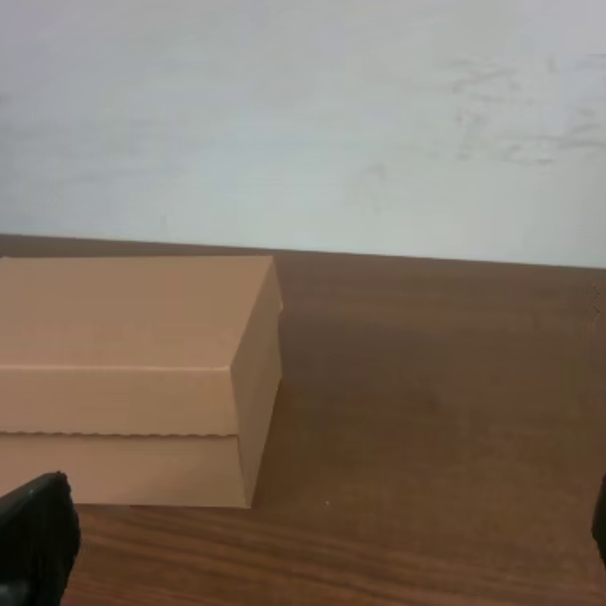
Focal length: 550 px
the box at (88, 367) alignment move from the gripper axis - 123 mm left and 68 mm down
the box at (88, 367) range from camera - 264 mm
